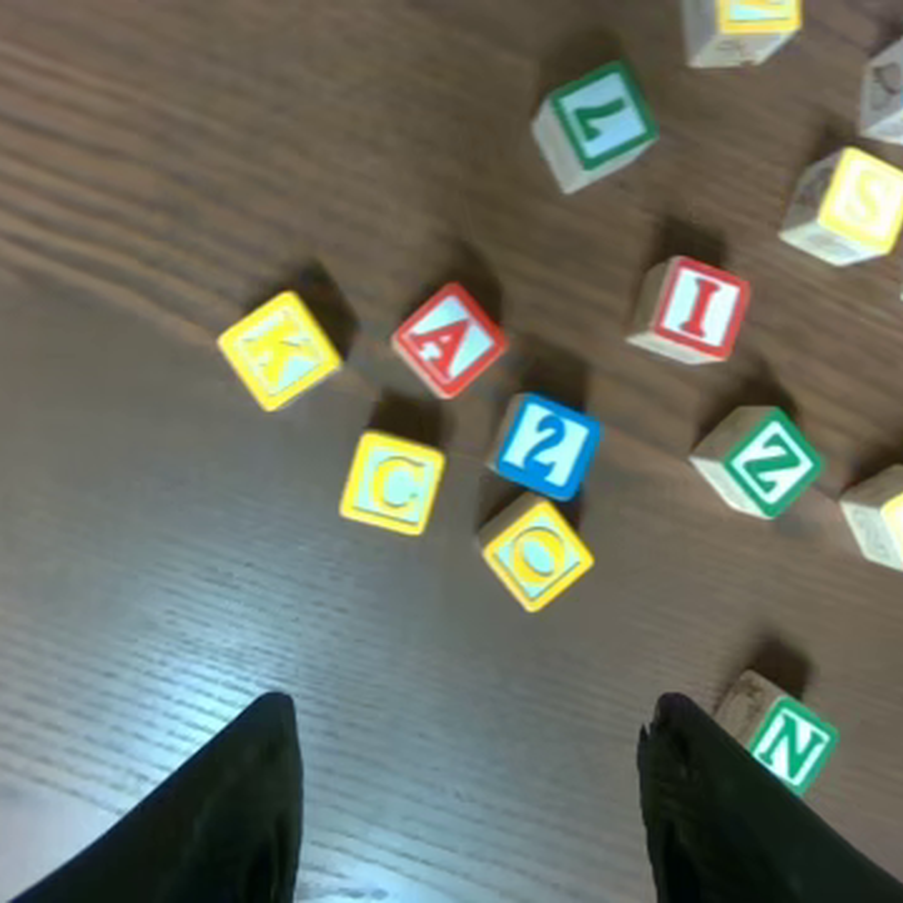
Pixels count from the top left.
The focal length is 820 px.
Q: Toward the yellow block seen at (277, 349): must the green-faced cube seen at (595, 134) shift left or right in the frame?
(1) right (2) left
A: 2
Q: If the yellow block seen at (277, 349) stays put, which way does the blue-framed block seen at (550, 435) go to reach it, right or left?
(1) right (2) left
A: 2
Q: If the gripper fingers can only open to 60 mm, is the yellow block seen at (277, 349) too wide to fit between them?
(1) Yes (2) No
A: 2
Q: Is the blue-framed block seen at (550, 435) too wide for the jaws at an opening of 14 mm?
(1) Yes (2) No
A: 1
